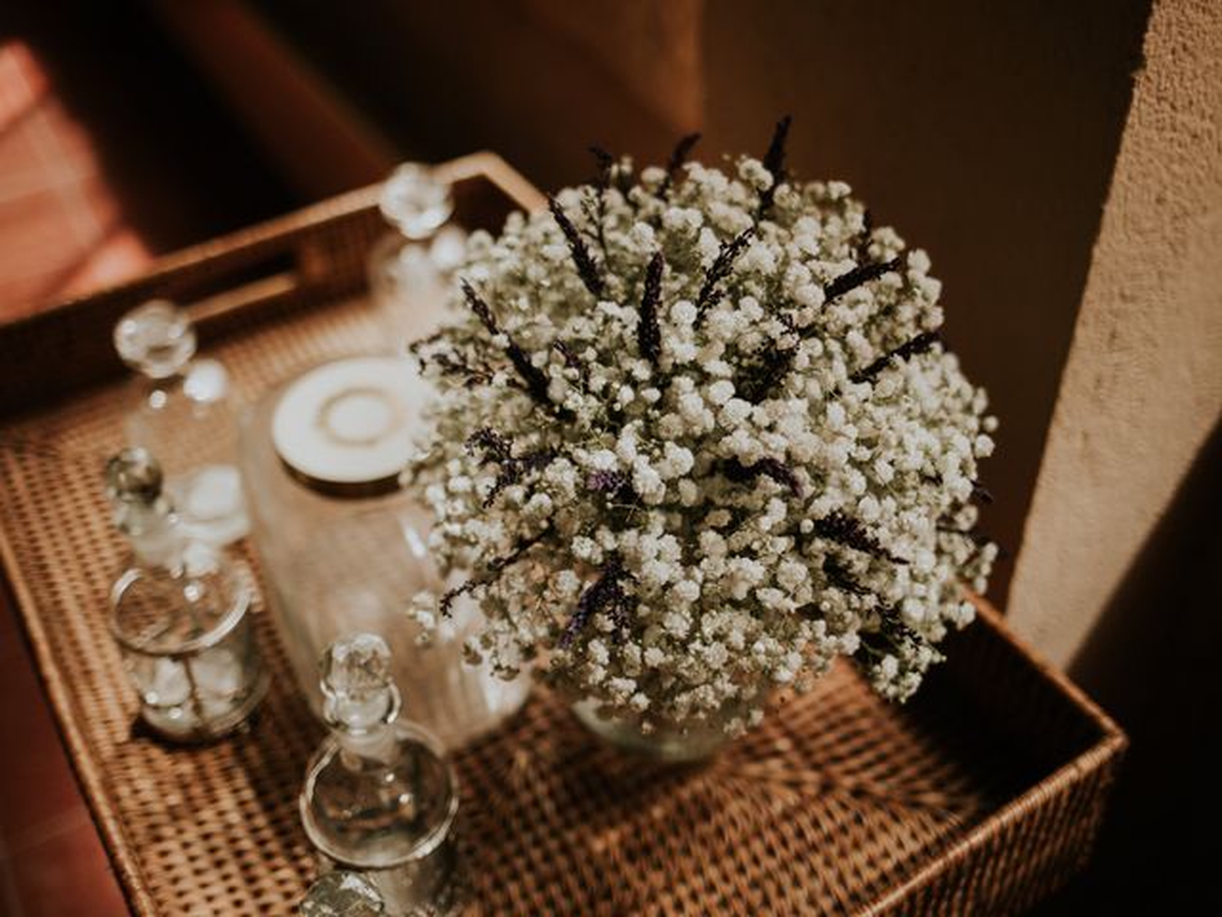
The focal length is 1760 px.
1. The flower bouquet at (701, 446) from the dark purple flower sprig at (512, 352), distance?
3.5 in
2. What's the distance from my viewpoint to the dark purple flower sprig at (512, 352)?
29.1 in
3. please estimate depth for the glass jar at (359, 537)
34.9 in
